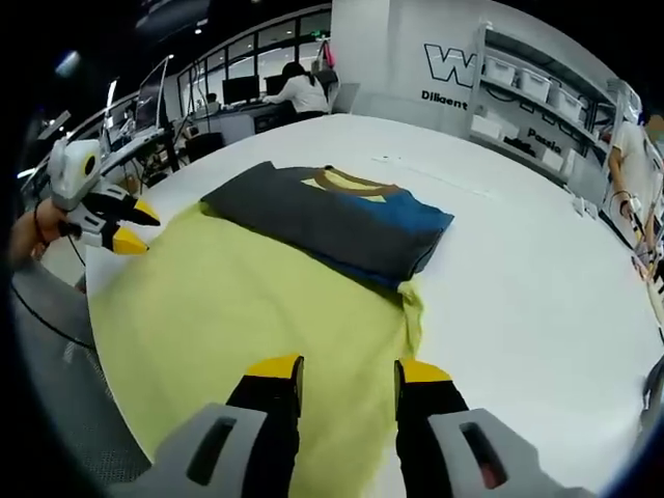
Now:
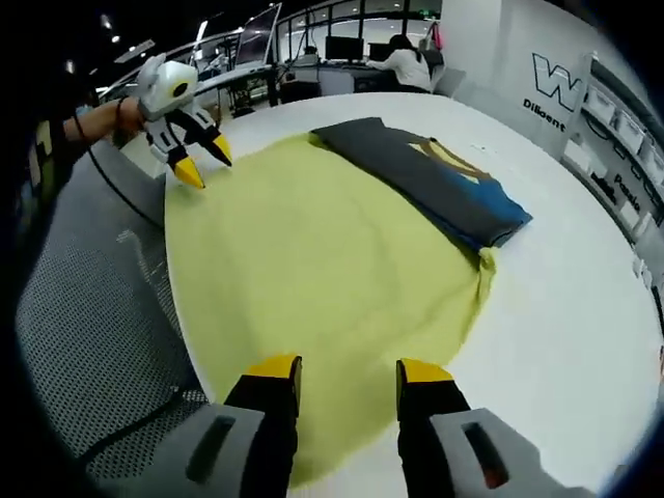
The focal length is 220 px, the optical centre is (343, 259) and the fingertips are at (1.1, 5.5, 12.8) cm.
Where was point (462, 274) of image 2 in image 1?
[384, 321]
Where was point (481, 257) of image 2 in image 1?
[402, 295]
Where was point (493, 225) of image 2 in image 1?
[409, 246]
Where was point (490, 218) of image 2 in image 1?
[403, 239]
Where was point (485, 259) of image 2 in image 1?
[407, 296]
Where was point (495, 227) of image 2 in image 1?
[411, 248]
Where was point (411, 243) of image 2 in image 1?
[317, 306]
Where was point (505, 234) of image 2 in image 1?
[426, 254]
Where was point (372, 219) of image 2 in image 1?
[271, 291]
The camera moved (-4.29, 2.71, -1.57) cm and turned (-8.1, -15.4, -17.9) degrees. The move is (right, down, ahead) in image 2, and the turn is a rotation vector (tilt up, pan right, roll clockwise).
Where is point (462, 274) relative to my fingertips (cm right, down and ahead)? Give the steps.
Match in image 1: (384, 321)
Lens distortion: large, but it mostly cancels out here
With the camera's turn undone = (384, 321) rotated by (8.1, 15.4, 17.9) degrees = (428, 312)
Disparity in y = 312 - 274 = 38 px
Pixels from centre = 312 - 259 = 53 px
Depth = (focal length × move down - pixels from centre × move ahead) / disparity = (220 × 2.71 - 53 × (-1.57)) / 38 = (596.2 - (-83.21)) / 38 = 679.41 / 38 = 17.9 cm
Right of the camera ≈ 10.8 cm
Down from the camera ≈ 1.4 cm
Offset = (right, down, depth) - fingertips = (10.8, 1.4, 17.9) - (1.1, 5.5, 12.8) = (9.7, -4.1, 5.1) cm
Between the fingers? no
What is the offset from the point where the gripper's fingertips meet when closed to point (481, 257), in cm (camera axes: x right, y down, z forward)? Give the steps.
Match in image 1: (402, 295)
Lens distortion: large, but it mostly cancels out here
With the camera's turn undone = (402, 295) rotated by (8.1, 15.4, 17.9) degrees = (458, 294)
Disparity in y = 294 - 257 = 37 px
Pixels from centre = 294 - 259 = 35 px
Depth = (focal length × move down - pixels from centre × move ahead) / disparity = (220 × 2.71 - 35 × (-1.57)) / 37 = (596.2 - (-54.95)) / 37 = 651.15 / 37 = 17.6 cm
Right of the camera ≈ 12.9 cm
Down from the camera ≈ -0.1 cm
Offset = (right, down, depth) - fingertips = (12.9, -0.1, 17.6) - (1.1, 5.5, 12.8) = (11.8, -5.6, 4.8) cm
Between the fingers? no
